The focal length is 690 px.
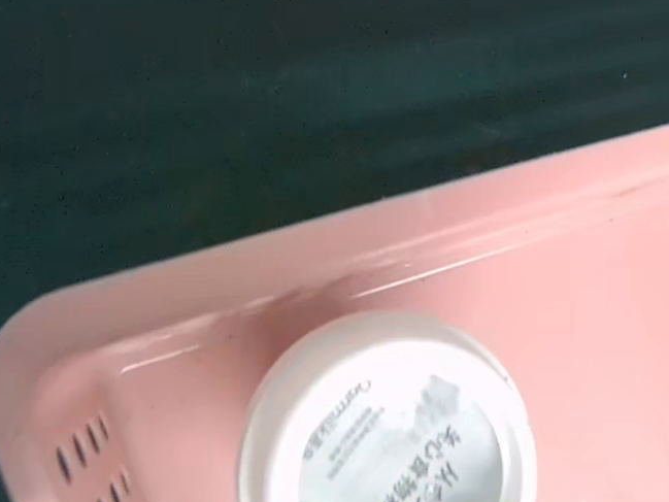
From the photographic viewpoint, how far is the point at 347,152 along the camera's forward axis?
0.23 metres

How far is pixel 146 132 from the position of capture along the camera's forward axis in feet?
0.73

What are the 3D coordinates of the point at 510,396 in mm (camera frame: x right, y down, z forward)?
(40, 31, 152)

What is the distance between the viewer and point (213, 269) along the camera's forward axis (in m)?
0.14

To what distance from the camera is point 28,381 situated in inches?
5.37

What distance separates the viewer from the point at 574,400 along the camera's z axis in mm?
236

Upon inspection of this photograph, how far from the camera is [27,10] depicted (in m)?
0.22

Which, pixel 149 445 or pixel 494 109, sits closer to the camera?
pixel 149 445

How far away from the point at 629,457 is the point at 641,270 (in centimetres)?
6.7

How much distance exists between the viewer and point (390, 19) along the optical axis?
23.9cm

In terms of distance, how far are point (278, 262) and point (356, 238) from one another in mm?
16

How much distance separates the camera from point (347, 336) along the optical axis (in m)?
0.15

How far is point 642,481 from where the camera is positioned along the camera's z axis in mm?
239

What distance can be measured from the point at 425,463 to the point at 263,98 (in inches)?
4.79

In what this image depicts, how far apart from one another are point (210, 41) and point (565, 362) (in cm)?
14.8

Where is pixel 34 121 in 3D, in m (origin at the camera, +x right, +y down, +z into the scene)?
(-0.077, -0.030, 0.220)

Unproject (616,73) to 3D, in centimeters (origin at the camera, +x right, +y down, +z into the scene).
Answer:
(10.5, -6.1, 25.2)

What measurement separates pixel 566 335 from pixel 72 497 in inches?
6.41
